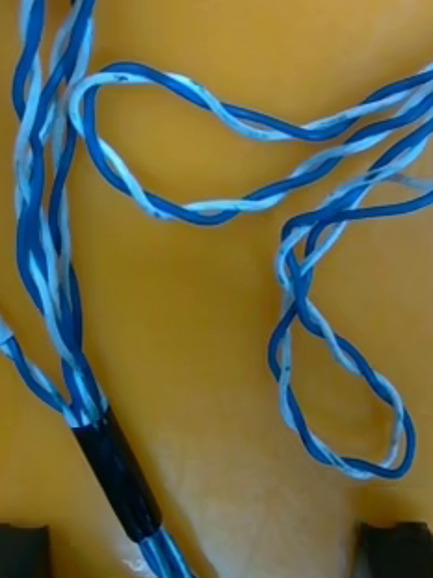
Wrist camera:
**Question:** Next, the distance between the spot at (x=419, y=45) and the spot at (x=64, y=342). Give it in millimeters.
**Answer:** 53 millimeters

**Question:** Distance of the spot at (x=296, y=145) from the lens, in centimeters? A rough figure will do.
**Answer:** 8 centimeters

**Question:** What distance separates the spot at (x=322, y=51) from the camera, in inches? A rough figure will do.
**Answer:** 3 inches

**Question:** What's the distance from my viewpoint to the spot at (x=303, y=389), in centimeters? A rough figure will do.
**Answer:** 10 centimeters

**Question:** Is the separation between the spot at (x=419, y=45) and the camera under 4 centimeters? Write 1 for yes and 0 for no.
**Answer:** 0

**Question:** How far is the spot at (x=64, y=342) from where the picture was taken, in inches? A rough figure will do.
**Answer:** 3 inches

